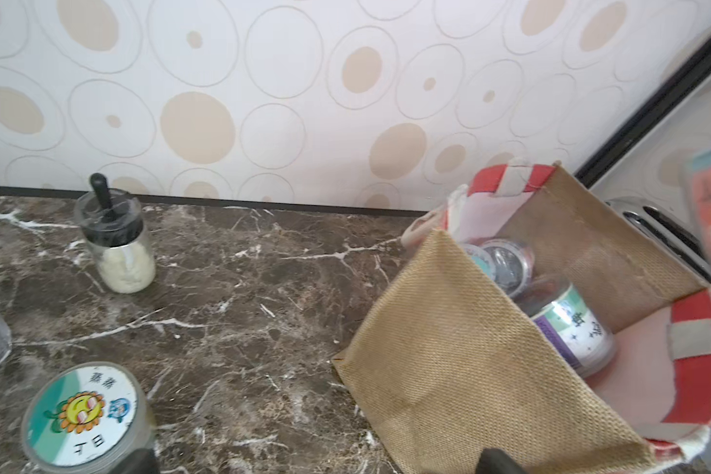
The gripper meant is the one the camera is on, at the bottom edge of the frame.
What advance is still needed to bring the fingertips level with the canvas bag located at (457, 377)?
Still 0.156m.

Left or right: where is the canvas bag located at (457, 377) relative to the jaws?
Right, no doubt.

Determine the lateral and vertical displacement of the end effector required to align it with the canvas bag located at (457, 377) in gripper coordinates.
Move 0.123m to the right and 0.109m down.

